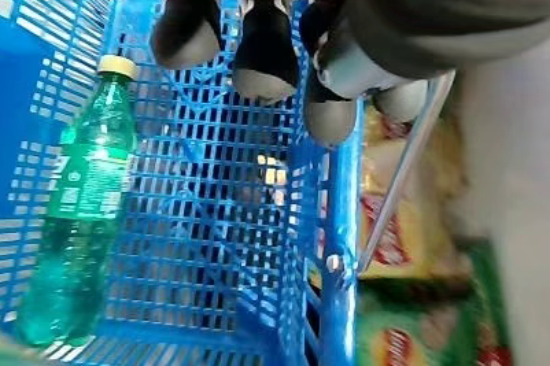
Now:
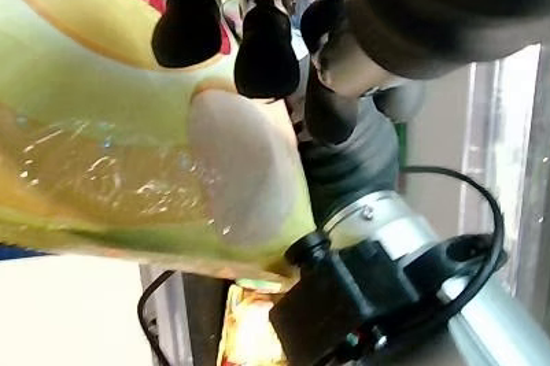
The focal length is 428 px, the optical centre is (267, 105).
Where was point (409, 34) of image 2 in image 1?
on the gripper
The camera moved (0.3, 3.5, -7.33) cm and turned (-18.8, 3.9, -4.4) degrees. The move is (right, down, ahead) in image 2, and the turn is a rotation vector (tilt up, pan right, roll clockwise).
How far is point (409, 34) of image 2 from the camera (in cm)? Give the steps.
In image 1: it moves with the camera, so can't triangulate
Estimated depth: about 7.6 cm
